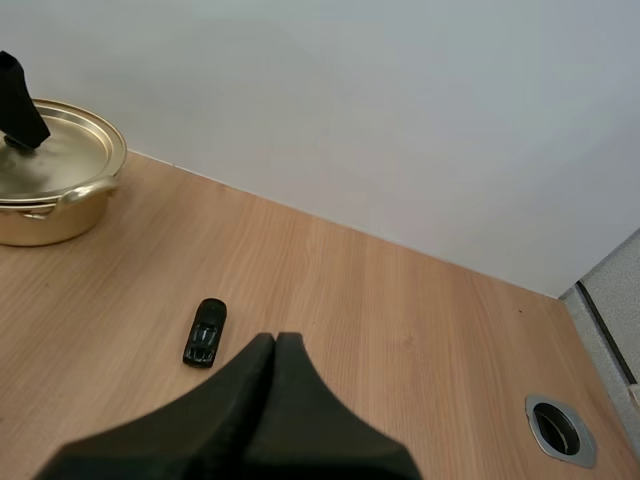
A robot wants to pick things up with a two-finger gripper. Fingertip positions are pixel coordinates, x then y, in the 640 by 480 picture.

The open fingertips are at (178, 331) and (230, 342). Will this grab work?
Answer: Yes

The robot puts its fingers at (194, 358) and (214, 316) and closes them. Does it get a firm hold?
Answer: No

